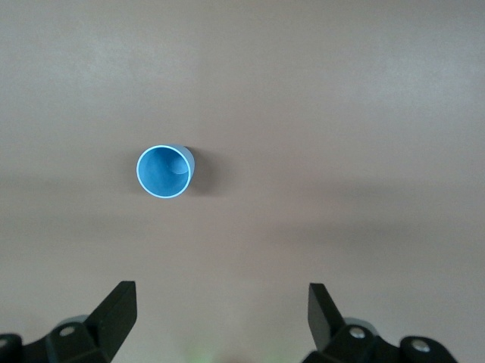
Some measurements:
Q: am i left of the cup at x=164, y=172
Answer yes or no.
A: No.
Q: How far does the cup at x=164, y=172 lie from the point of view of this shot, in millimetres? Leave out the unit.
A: 514
